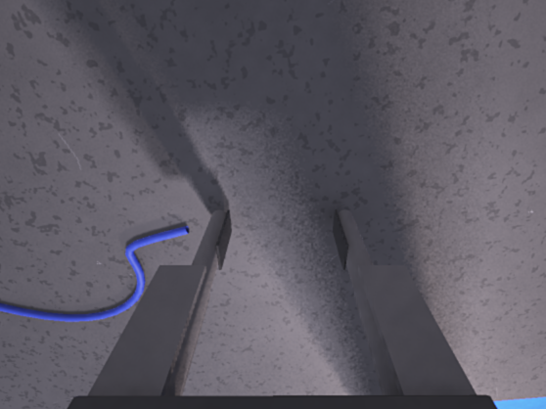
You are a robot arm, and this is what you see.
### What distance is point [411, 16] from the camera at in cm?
12.0 cm

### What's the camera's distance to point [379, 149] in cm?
14.9 cm

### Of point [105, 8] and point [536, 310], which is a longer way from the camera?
Point [536, 310]

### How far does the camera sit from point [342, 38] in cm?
12.5 cm

